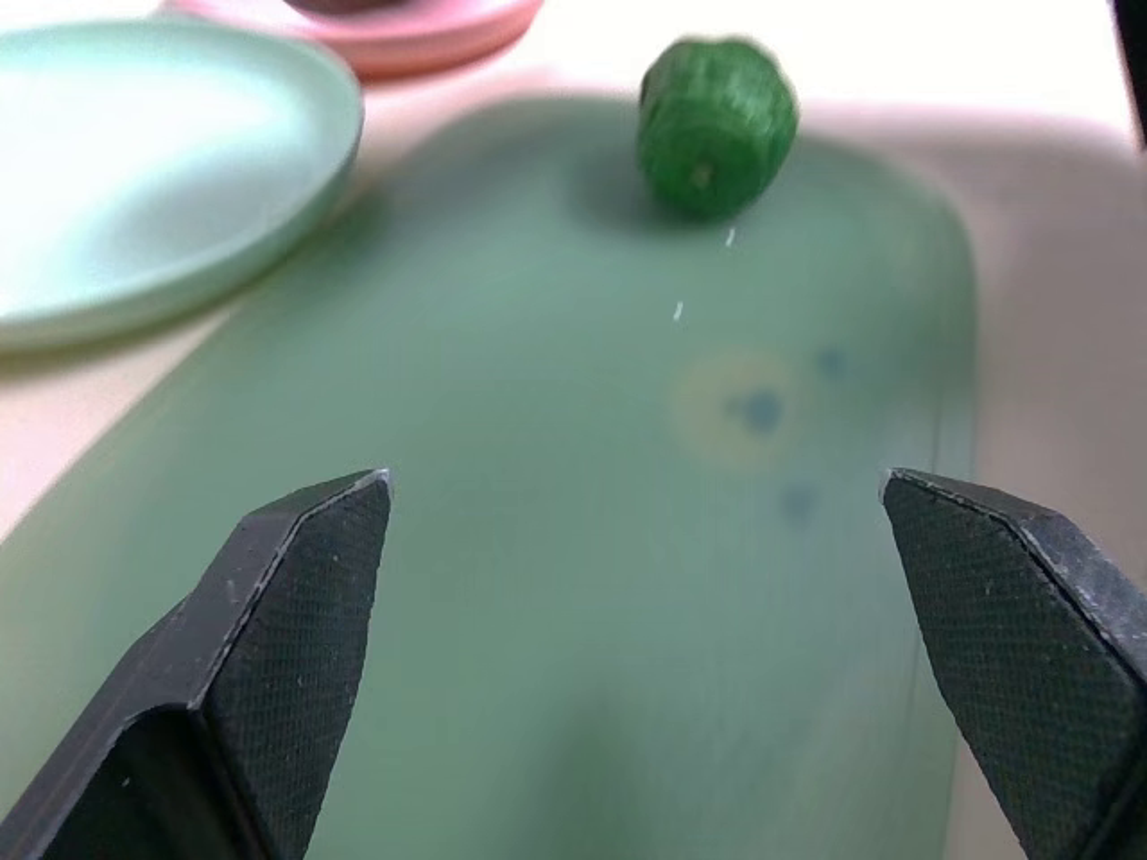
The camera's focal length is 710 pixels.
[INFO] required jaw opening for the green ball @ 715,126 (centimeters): 5
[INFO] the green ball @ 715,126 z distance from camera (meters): 0.22
